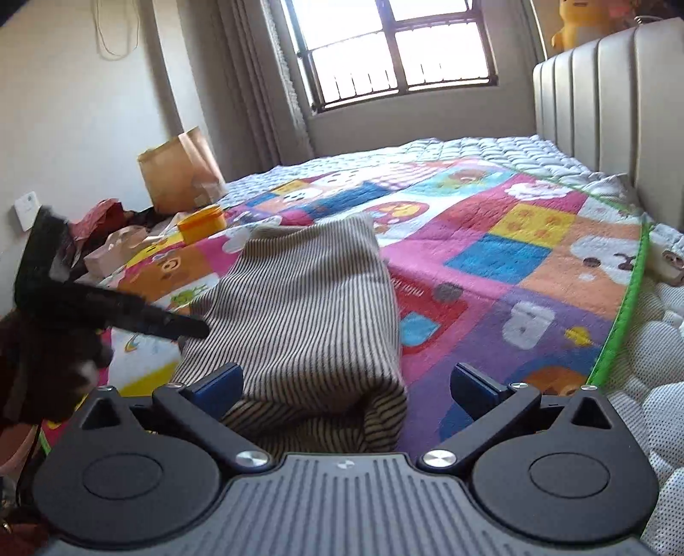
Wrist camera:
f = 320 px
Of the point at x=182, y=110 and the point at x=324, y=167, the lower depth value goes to the point at x=324, y=167.
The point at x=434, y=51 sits 5.6 feet from the camera.
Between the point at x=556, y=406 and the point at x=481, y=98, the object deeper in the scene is the point at x=481, y=98.
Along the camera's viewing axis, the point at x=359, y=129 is 7.0 feet out.
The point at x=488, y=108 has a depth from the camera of 5.7 feet.
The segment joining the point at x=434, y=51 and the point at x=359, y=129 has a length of 2.7 feet.
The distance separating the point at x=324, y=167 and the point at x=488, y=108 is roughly 4.6 feet.
